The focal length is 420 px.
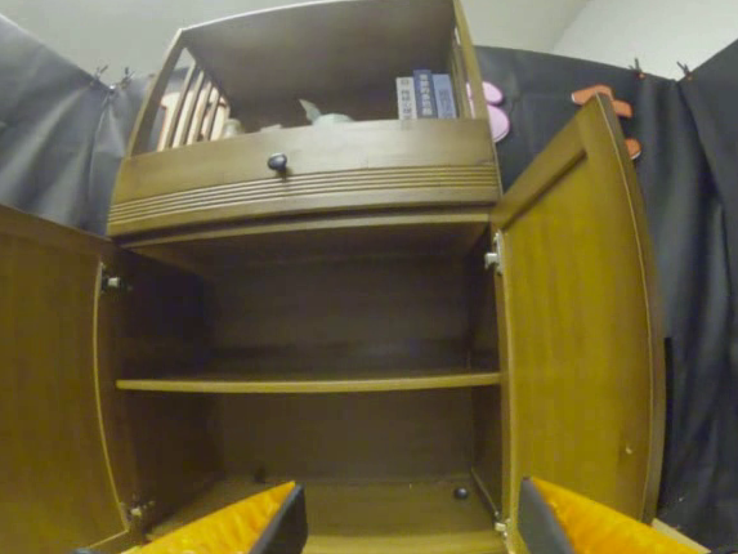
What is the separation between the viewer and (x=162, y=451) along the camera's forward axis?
581mm

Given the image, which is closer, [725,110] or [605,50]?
[725,110]

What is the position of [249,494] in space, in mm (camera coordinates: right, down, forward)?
(-248, 471, 682)

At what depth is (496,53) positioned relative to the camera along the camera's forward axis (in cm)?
101.1

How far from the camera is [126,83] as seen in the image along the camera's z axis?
0.966 m

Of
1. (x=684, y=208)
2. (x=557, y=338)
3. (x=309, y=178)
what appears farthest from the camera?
(x=684, y=208)

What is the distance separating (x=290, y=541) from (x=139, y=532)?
559 millimetres

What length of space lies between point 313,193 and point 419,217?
0.137 metres

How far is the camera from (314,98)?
3.223ft

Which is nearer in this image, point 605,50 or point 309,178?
point 309,178

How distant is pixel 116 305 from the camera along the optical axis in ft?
1.725

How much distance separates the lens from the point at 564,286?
0.312m

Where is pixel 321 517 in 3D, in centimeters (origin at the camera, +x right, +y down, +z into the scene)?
(-9.4, 46.2, 59.5)

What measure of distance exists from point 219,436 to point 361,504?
357mm

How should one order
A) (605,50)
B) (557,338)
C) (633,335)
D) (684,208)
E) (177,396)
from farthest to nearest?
(605,50) → (684,208) → (177,396) → (557,338) → (633,335)

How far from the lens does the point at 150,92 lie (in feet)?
1.991

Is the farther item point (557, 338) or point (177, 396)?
point (177, 396)

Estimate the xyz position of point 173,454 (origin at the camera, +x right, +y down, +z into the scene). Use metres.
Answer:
(-0.357, 0.341, 0.611)

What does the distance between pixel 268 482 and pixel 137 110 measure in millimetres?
1148

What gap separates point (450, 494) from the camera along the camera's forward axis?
0.681 m

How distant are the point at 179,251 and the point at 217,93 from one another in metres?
0.569

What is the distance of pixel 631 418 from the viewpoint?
198 millimetres

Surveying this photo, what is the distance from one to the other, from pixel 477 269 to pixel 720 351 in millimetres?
801
